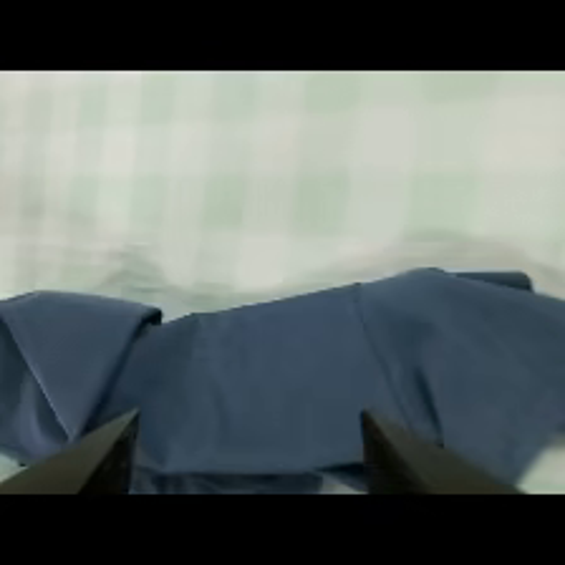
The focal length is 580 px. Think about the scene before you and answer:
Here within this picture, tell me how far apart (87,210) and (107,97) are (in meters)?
0.095

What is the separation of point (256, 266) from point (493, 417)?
0.180 meters

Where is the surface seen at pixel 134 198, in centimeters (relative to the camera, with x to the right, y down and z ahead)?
(-8.8, -9.3, 46.2)

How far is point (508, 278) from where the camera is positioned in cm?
29.7

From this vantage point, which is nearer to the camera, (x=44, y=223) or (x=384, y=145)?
(x=384, y=145)

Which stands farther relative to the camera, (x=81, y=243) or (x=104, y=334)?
(x=81, y=243)

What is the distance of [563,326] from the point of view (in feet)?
0.906

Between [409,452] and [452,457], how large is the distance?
0.036ft

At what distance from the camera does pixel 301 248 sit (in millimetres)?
375

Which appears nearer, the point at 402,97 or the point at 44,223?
the point at 402,97

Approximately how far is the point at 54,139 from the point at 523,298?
0.415 m

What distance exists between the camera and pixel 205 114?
41.7 centimetres

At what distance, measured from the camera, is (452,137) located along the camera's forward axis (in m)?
0.316

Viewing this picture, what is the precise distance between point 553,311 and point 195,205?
250mm

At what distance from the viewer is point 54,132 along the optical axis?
1.701 ft

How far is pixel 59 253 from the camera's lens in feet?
1.708

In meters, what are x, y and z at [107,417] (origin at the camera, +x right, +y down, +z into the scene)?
(-0.081, 0.061, 0.337)

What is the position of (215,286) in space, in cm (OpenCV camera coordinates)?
(-2.1, -2.0, 41.8)

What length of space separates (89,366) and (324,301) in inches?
5.58

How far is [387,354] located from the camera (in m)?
0.306

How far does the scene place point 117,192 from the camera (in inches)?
18.68
